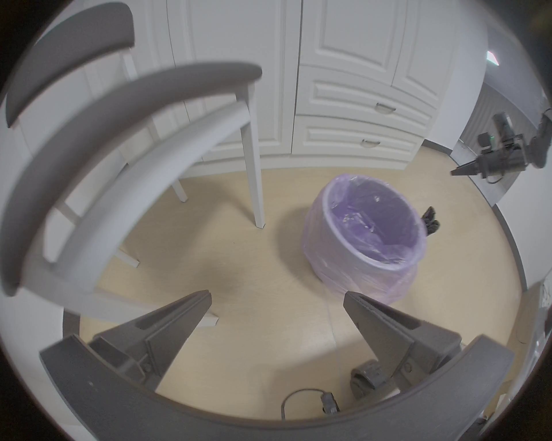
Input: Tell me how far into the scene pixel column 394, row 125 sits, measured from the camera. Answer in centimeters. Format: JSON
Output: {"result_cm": 51.6}
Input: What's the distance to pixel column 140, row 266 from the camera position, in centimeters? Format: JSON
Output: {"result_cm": 41.4}
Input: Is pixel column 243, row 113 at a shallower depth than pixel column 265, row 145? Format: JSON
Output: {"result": true}
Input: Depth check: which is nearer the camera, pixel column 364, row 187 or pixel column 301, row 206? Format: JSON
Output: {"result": "pixel column 364, row 187"}
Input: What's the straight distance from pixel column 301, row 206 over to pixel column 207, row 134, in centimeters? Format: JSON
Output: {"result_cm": 46.1}
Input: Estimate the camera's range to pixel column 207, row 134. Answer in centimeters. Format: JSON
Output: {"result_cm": 15.5}
